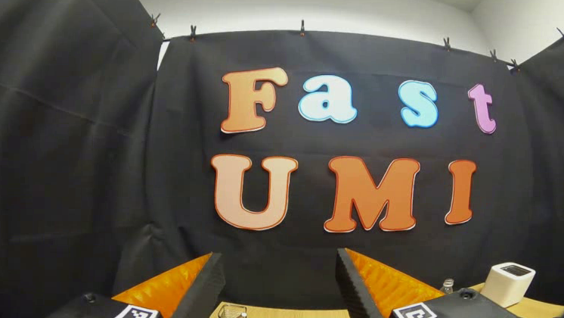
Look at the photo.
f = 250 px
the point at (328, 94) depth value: 984 mm.
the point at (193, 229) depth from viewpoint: 919 mm.
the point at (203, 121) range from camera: 1004 mm.
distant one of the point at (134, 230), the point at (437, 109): The point at (437, 109).
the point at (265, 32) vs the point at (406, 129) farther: The point at (265, 32).
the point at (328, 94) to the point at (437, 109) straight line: 518 mm.
